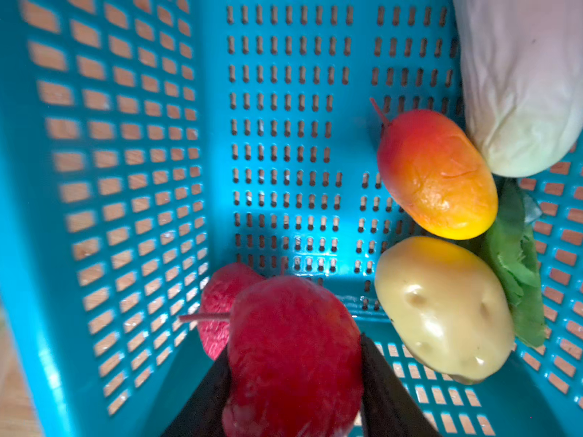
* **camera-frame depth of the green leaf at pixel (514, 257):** 12.9 cm
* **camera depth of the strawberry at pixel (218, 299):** 15.2 cm
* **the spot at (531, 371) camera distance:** 14.5 cm
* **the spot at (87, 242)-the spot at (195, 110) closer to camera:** The spot at (87, 242)
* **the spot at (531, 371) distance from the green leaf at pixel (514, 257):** 7.2 cm
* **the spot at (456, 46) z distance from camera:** 14.2 cm
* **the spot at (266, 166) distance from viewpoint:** 17.0 cm
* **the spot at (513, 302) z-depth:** 14.8 cm
